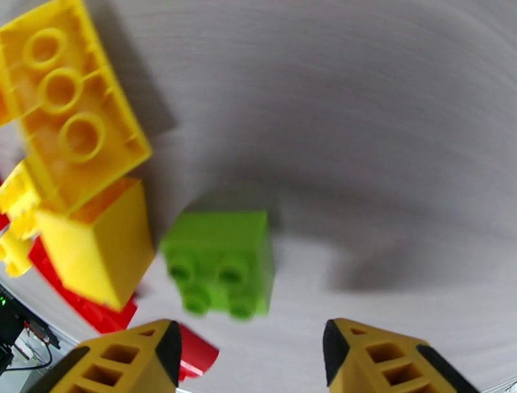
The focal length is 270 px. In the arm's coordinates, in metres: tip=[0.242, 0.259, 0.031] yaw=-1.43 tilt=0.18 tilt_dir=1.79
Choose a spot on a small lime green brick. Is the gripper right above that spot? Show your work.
Small lime green brick: pixel (220, 262)
Spot straight below the gripper: (271, 293)
Error right in the image ≈ -0.011 m
Error up in the image ≈ 0.036 m
Image right, in the arm's axes = (cos(yaw), sin(yaw)) = (cos(-1.43), sin(-1.43)) = (0.140, -0.990)
Image up, in the arm's axes = (-sin(yaw), cos(yaw)) = (0.990, 0.140)
Move = error right × image right + error up × image up = -0.011 × (0.140, -0.990) + 0.036 × (0.990, 0.140) = (0.034, 0.016) m
New position = tip + move = (0.242, 0.259) + (0.034, 0.016) = (0.276, 0.275) m
Length of the move = √(0.034² + 0.016²) = 0.038 m
Lined up (within 0.02 m)? 0.038 ≥ 0.02, so no
